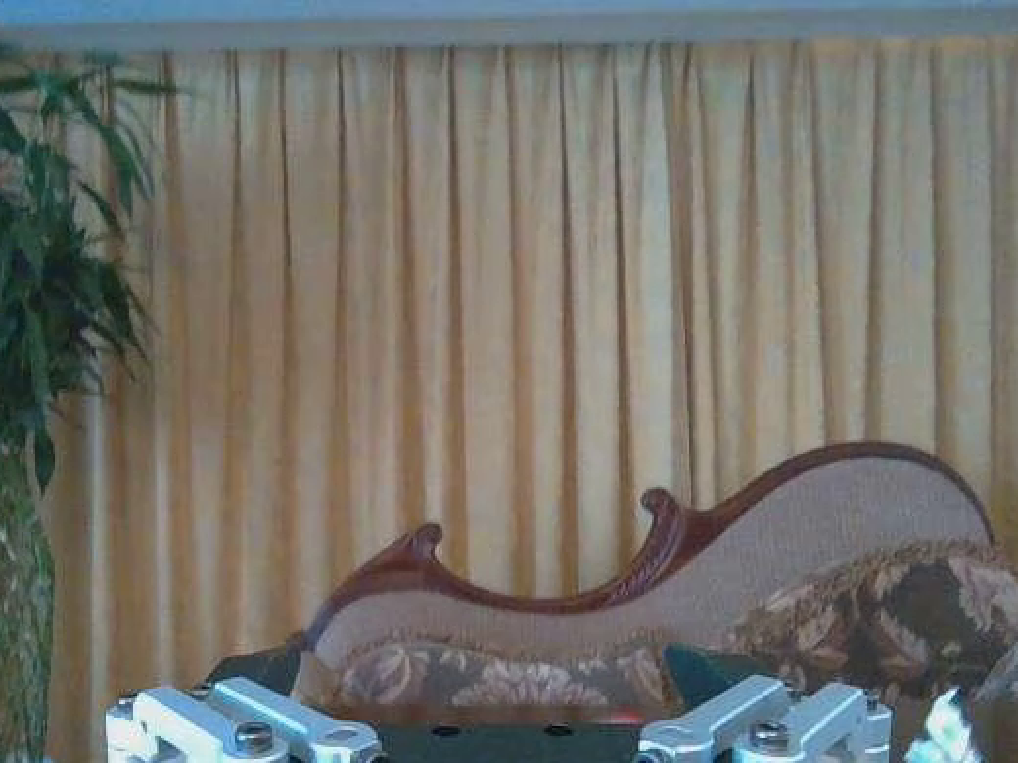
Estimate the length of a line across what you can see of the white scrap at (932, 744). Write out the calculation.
Physical span: about 4.2 cm
Edges: (906, 752), (970, 734)
Apparent span = sqrt((970 - 906)^2 + (752 - 734)^2) = 66 px
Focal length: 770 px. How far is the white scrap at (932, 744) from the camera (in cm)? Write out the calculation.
Distance = focal length * physical span / apparent span = 770 * 4.2 / 66 = 49.0 cm
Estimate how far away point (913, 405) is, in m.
2.381
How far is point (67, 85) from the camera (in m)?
1.725
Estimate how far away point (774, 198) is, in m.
2.396
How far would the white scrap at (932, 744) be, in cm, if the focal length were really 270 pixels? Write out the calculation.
Distance = focal length * physical span / apparent span = 270 * 4.2 / 66 = 17.2 cm
